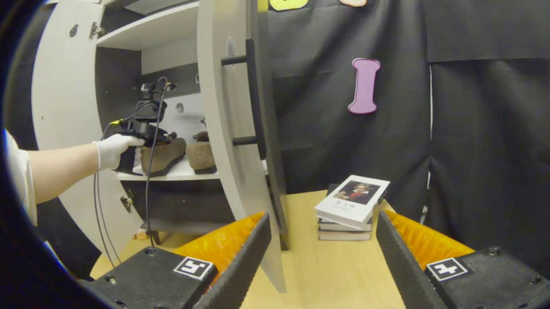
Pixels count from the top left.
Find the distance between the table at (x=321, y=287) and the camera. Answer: 44.3 centimetres
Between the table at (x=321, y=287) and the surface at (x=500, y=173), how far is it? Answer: 83.1 centimetres
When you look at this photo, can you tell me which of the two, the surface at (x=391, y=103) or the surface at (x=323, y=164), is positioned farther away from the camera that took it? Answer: the surface at (x=323, y=164)
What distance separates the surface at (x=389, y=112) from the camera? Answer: 90.5 centimetres
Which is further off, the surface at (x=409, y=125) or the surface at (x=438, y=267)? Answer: the surface at (x=409, y=125)
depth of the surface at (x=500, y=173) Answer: 48.7 centimetres
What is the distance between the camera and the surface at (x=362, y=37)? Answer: 79.2 centimetres
